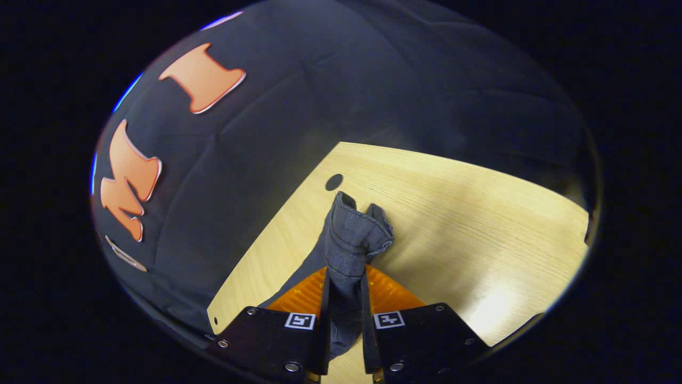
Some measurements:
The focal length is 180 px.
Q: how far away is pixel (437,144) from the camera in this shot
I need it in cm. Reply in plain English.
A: Maybe 57.0 centimeters.
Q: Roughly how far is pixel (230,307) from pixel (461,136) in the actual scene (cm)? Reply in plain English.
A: Just about 105.2 centimeters.
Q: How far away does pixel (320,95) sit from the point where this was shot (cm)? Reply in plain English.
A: I'd say 39.9 centimeters.
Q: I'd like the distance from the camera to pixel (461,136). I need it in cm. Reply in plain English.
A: That's 50.0 centimeters.
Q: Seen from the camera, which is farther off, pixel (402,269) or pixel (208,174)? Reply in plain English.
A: Pixel (208,174) lies farther out.
